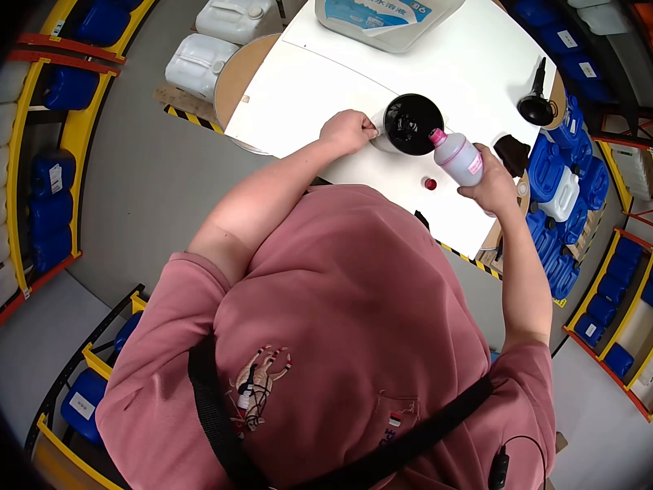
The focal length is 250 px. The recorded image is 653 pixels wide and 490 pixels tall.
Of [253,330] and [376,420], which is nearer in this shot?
[376,420]

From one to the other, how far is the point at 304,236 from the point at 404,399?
19.3 centimetres

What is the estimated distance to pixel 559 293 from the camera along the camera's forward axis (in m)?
1.151

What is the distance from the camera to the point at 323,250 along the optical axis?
0.258 meters

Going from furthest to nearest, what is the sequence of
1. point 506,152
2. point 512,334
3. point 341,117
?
point 506,152, point 341,117, point 512,334

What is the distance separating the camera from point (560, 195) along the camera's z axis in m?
0.883

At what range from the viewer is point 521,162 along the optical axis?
2.090 feet

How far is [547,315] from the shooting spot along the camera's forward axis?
27.4 cm

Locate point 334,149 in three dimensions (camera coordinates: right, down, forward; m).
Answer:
(0.011, -0.154, 0.385)

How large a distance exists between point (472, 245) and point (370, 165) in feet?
1.479

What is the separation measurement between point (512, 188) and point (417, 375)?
38.7 cm

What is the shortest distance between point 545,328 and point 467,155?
338 millimetres

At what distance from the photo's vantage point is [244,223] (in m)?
0.287

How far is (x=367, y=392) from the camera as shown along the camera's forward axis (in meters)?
0.146

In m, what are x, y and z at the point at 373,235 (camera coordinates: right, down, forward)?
(0.050, -0.010, 0.262)

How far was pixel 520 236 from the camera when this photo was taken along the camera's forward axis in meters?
0.320

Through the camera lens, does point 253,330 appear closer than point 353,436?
No

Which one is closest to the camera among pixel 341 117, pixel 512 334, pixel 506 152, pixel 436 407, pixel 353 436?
pixel 353 436

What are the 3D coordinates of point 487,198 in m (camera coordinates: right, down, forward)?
(0.284, -0.083, 0.374)

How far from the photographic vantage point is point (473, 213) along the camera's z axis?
72.2cm

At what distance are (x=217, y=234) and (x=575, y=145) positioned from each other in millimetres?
1609

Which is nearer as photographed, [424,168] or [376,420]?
[376,420]

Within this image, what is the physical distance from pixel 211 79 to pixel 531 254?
1.000m
